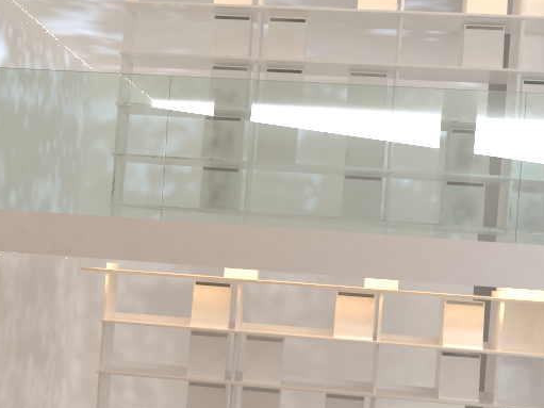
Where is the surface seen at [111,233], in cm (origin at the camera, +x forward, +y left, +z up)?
(486, 83, -15)

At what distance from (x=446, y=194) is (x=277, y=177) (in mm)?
865

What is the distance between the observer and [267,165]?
4.94 meters

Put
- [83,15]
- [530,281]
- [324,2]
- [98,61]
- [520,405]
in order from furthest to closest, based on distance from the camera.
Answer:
[98,61], [83,15], [324,2], [520,405], [530,281]

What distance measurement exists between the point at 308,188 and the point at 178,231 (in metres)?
0.71

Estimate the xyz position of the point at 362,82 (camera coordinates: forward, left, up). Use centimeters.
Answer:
(613, -57, 77)

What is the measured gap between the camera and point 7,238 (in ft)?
16.0

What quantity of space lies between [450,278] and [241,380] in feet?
6.07

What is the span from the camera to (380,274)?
15.6ft

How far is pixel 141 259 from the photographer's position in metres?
4.84

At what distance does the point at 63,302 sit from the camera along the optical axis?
9.77m

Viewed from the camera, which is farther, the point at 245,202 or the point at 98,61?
the point at 98,61

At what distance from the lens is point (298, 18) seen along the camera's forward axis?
6.19m

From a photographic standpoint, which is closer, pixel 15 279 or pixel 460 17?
pixel 460 17

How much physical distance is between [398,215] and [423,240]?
203 millimetres

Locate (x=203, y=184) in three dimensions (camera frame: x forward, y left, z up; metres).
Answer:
(4.96, 0.36, 0.10)

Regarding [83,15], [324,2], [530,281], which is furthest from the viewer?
[83,15]

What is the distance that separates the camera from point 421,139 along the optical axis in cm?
491

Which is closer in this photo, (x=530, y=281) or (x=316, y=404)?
(x=530, y=281)

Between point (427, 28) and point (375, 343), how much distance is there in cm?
209

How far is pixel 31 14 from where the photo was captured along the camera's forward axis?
26.9 feet

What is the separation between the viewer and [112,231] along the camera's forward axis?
191 inches

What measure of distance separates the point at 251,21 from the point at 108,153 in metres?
1.74
